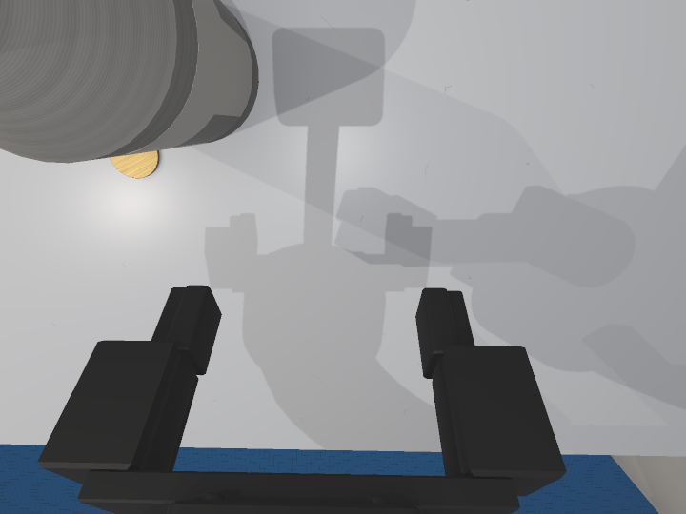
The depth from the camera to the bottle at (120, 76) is 7.8 centimeters.
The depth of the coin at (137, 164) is 18.5 centimeters.
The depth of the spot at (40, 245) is 20.0 centimeters.
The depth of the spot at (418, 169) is 19.1 centimeters.
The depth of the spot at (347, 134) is 18.5 centimeters.
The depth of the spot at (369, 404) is 24.0 centimeters.
